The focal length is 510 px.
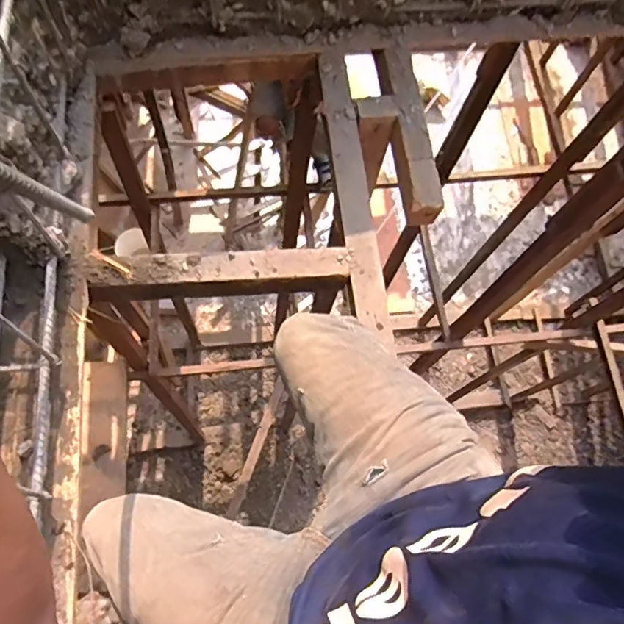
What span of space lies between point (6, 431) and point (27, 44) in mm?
519

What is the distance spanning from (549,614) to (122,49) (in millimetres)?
992

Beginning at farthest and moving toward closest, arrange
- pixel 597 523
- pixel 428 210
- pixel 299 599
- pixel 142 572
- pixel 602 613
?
pixel 428 210
pixel 142 572
pixel 299 599
pixel 597 523
pixel 602 613

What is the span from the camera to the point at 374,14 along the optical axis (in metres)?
0.91

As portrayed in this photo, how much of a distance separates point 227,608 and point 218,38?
2.921ft

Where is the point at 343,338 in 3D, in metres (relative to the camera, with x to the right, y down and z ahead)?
(0.042, 0.038, 0.699)

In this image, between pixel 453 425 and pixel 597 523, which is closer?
pixel 597 523

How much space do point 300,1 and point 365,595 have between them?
34.95 inches

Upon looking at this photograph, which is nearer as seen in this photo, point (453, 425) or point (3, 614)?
point (3, 614)

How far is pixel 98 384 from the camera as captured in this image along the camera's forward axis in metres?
1.66

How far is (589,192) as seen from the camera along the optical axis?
1216 mm

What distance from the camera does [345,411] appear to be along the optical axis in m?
0.62

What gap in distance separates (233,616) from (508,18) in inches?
41.61

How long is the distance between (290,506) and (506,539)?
1.55 meters

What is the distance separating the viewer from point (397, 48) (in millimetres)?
944

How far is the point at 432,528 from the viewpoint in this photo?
35.8 cm

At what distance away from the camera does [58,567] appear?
1.909ft

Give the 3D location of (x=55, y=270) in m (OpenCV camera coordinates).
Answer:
(-0.352, -0.055, 0.680)

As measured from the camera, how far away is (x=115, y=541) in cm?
58.0

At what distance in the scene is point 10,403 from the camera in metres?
0.65

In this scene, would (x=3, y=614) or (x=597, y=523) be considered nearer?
(x=3, y=614)

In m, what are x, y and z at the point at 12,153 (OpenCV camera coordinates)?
(-0.383, -0.201, 0.642)

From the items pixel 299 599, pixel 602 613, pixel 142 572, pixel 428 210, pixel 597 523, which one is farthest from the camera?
pixel 428 210
